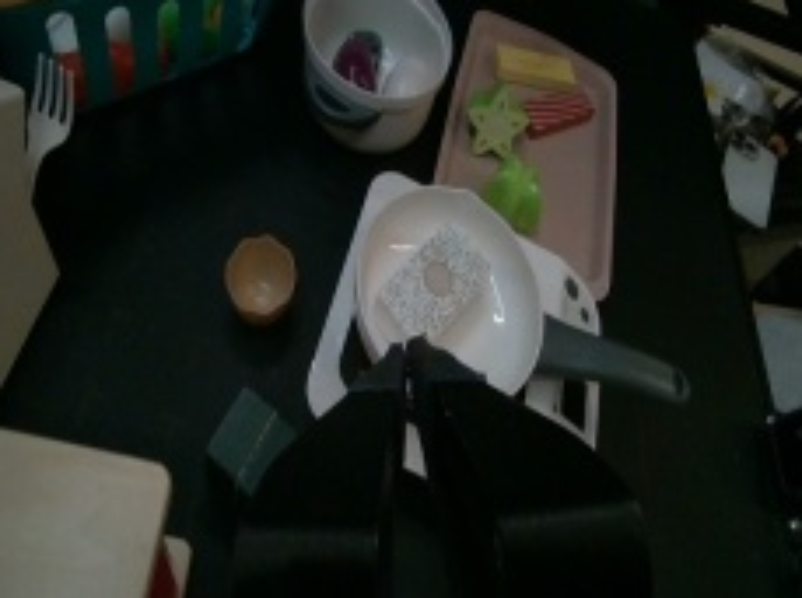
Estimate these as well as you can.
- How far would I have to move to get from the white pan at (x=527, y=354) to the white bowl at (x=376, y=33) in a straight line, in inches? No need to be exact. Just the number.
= 10
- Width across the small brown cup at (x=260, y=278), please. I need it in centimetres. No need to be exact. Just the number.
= 4
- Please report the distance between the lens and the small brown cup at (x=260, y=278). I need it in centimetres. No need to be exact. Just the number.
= 36
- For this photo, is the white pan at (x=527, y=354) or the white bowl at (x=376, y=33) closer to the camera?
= white pan
